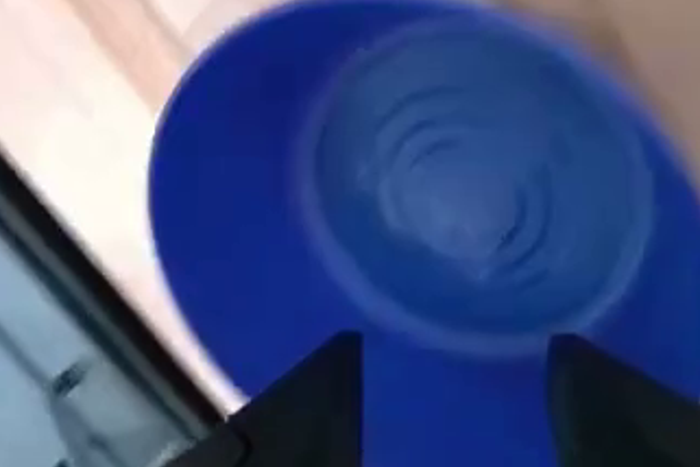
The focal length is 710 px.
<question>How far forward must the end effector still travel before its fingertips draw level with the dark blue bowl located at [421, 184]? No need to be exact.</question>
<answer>0.07m</answer>
